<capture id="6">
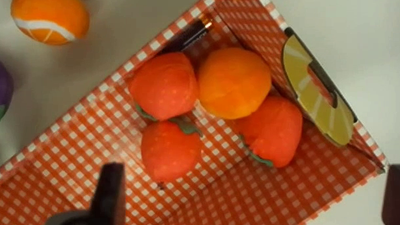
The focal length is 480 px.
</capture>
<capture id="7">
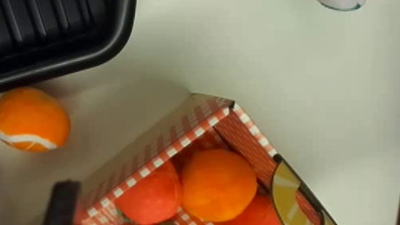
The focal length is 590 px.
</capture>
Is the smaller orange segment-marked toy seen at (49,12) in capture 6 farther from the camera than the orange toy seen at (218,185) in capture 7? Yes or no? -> No
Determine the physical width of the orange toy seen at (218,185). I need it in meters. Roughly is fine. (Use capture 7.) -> Approximately 0.06 m
